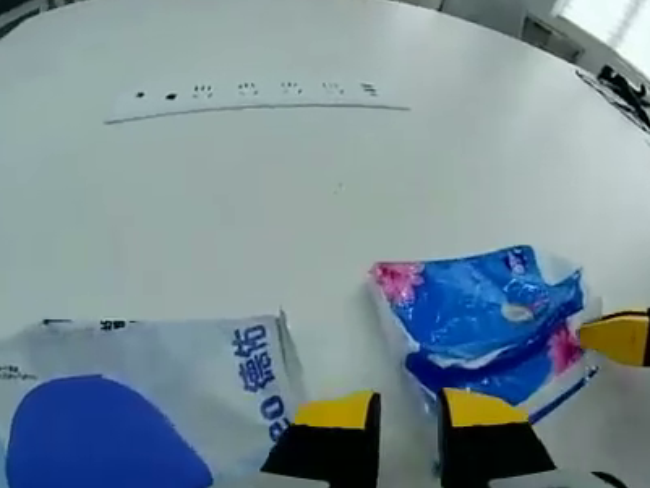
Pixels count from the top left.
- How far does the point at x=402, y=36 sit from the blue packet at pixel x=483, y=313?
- Straight line: 51.4 cm.
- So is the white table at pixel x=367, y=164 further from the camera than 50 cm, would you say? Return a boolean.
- false
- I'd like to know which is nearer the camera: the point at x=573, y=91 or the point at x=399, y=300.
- The point at x=399, y=300 is nearer.
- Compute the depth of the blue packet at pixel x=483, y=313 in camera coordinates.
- About 16.4 cm from the camera.
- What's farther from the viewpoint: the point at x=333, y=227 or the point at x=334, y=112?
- The point at x=334, y=112 is the more distant one.
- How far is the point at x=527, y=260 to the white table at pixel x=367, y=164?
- 13.6 cm or so.
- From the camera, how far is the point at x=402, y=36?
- Around 49.7 cm.
